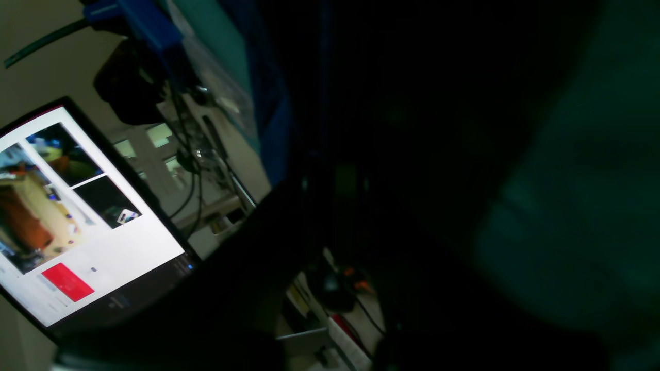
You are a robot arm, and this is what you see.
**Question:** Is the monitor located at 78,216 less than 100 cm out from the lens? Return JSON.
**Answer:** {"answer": true}

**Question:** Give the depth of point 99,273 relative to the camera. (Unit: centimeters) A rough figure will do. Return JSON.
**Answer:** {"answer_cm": 61}

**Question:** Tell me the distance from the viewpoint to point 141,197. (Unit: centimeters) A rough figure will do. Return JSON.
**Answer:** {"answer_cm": 59}

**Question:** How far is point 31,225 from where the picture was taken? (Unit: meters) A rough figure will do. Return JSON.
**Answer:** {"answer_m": 0.52}

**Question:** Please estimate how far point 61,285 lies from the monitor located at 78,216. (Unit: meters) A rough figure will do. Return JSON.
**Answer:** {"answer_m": 0.17}

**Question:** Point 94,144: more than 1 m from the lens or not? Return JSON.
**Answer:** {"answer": false}

